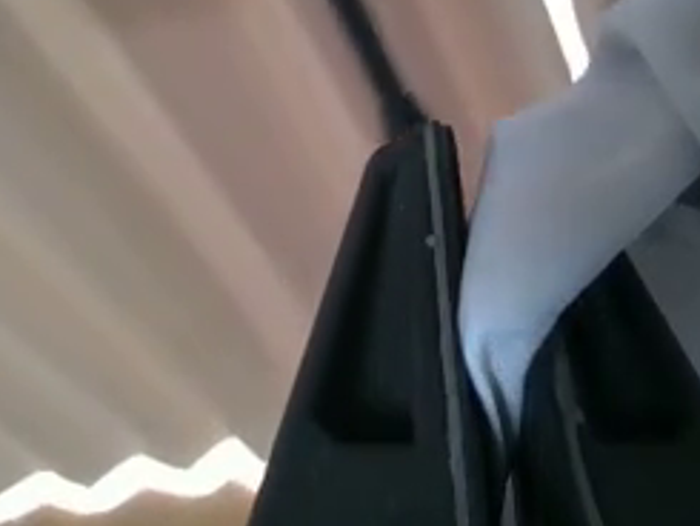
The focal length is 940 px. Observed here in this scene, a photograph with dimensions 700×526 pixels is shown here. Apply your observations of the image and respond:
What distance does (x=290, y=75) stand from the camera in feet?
3.024

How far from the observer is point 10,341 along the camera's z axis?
4.185 feet

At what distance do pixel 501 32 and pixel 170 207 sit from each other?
0.438 metres

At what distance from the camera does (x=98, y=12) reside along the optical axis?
2.804 feet

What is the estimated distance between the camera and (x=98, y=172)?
3.401 ft

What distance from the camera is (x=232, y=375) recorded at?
1.331 meters

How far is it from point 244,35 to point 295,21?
0.071 metres

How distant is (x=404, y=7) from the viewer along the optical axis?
862 mm

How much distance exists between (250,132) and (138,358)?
0.441 meters

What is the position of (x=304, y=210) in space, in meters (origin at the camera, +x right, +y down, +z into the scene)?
(-0.053, -0.062, 1.067)

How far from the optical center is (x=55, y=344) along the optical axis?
1274 millimetres

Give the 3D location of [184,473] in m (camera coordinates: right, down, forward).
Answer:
(-0.266, 0.331, 1.539)

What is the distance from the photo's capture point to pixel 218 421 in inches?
55.46

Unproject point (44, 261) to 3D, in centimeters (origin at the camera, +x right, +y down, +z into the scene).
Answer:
(-36.1, -0.5, 112.8)

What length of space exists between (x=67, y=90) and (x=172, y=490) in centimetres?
81.9

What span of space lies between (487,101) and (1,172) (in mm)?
520

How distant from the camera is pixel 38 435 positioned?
1491mm

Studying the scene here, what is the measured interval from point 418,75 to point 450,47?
43 mm
